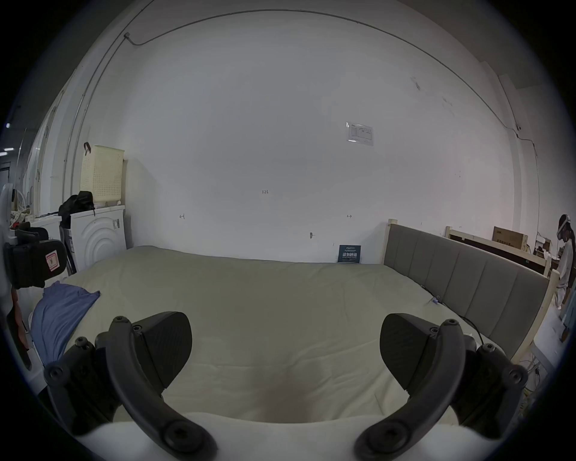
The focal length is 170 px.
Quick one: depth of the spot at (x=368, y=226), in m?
1.196 meters

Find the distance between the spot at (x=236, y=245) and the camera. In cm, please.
118.5 centimeters

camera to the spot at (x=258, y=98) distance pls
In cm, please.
99.9 centimeters

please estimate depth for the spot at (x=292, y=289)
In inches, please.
30.2 inches

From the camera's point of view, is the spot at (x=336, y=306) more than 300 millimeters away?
Yes

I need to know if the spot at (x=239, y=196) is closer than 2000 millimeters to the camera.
Yes

